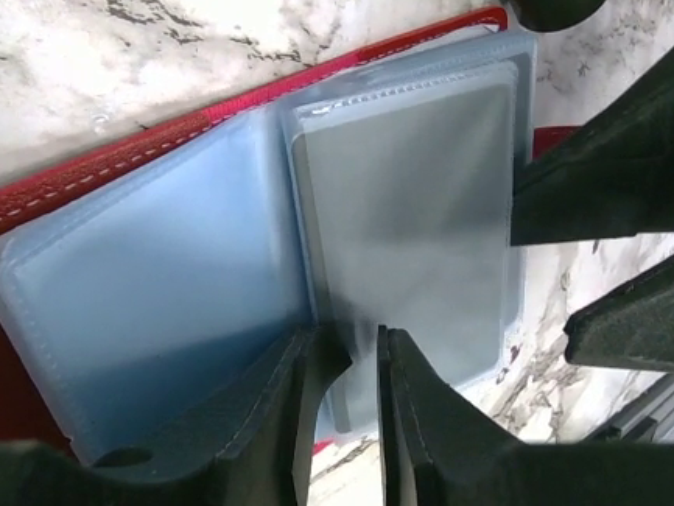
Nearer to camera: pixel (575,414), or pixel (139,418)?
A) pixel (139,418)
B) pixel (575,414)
A)
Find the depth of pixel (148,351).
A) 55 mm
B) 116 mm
B)
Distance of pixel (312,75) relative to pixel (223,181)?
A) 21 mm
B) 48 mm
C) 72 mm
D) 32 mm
D)
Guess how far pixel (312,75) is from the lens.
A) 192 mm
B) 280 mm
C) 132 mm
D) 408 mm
C)
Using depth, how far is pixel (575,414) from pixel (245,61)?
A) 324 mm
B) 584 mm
A)
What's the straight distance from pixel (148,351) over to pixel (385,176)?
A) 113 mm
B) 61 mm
B)
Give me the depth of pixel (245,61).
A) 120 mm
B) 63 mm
A)
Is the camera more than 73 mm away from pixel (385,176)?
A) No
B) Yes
B)
